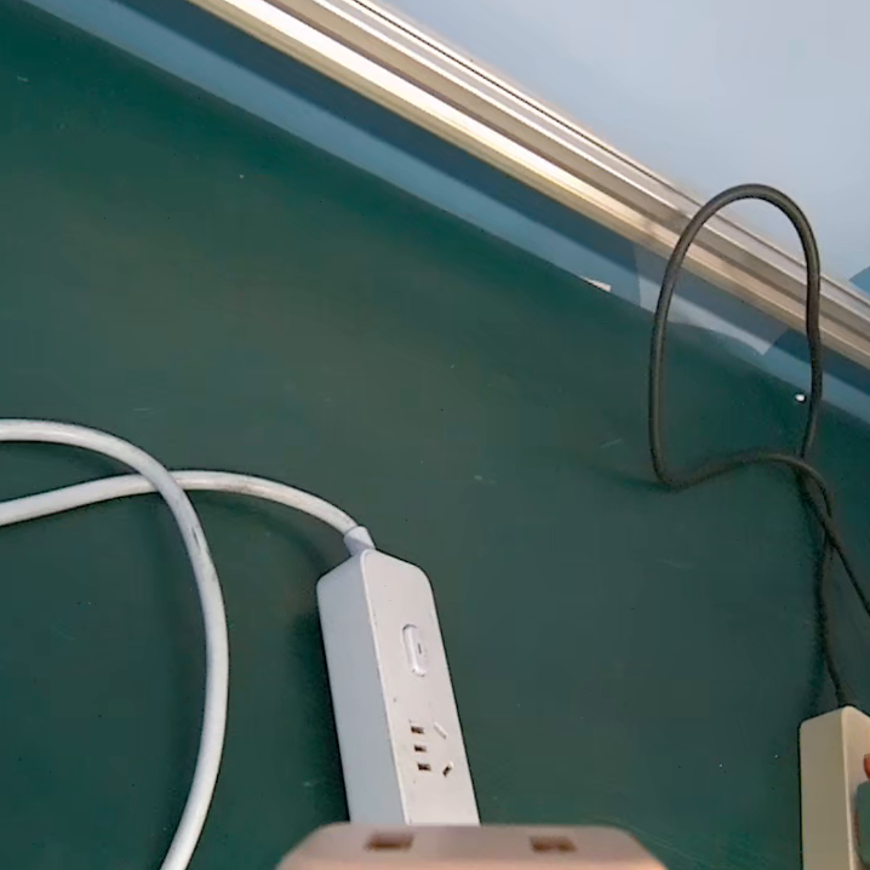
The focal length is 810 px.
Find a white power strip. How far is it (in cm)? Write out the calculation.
Position in the image: (393, 709)
Opposite edges: (334, 700), (450, 681)
Apparent span = √((450 - 334)² + (700 - 681)²) = 118 px
Real span ≈ 4.4 cm
Depth = focal length × real span / apparent span = 810 × 4.4 / 118 = 30.2 cm
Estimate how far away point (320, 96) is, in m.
0.43
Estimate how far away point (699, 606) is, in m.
0.44
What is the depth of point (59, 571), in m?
0.28
